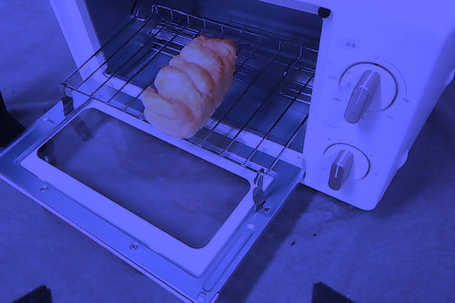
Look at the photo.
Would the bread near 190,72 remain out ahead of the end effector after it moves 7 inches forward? Yes
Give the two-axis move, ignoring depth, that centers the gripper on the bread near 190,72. Right by 0 inches, then up by 2 inches
